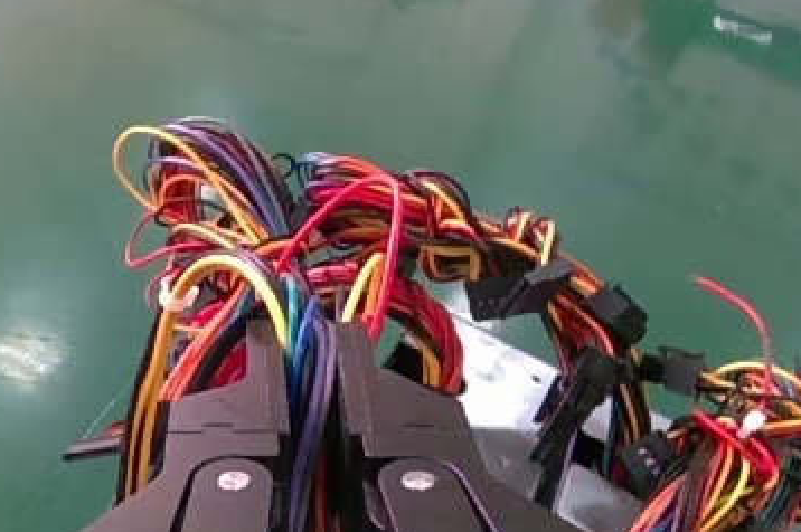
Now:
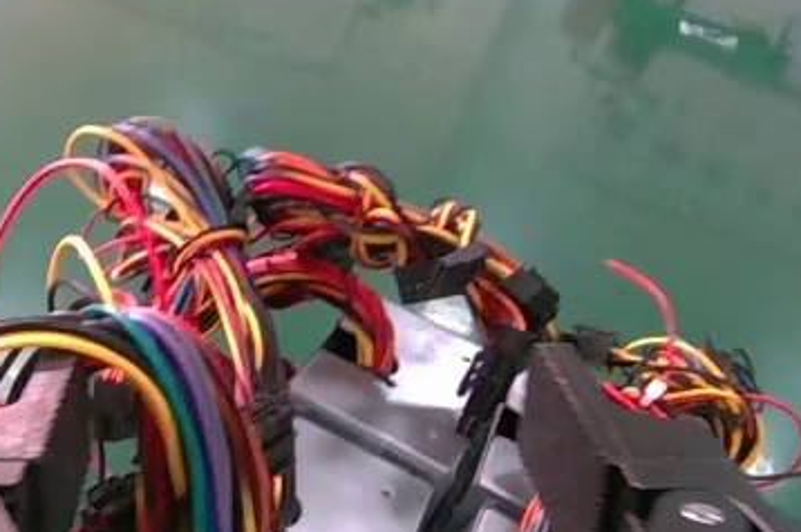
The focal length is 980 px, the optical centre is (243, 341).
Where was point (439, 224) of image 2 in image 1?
[515, 236]
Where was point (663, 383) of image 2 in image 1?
[761, 413]
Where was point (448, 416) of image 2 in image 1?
[521, 442]
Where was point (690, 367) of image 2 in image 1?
[786, 395]
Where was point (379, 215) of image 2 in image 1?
[451, 226]
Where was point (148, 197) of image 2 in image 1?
[201, 202]
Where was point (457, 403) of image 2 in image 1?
[532, 429]
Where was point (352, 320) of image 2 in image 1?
[418, 337]
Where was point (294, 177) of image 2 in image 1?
[360, 184]
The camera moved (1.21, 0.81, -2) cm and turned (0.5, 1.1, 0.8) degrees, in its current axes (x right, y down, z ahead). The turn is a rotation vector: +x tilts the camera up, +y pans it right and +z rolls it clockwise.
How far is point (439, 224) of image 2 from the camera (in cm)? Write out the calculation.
In image 1: (515, 236)
Lens distortion: small
With the camera's turn undone = (515, 236) rotated by (-0.5, -1.1, -0.8) degrees = (493, 242)
Disparity in x = 493 - 439 = 54 px
Pixels from centre = 493 - 243 = 250 px
Depth = (focal length · move right - pixels from centre · move ahead) / disparity = (980 · 1.21 - 250 · (-2)) / 54 = (1185.8 - (-500)) / 54 = 1685.8 / 54 = 31.2 cm
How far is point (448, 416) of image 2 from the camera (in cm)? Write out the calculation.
In image 1: (521, 442)
Lens distortion: small
With the camera's turn undone = (521, 442) rotated by (-0.5, -1.1, -0.8) degrees = (502, 446)
Disparity in x = 502 - 448 = 54 px
Pixels from centre = 502 - 243 = 259 px
Depth = (focal length · move right - pixels from centre · move ahead) / disparity = (980 · 1.21 - 259 · (-2)) / 54 = (1185.8 - (-518)) / 54 = 1703.8 / 54 = 31.6 cm
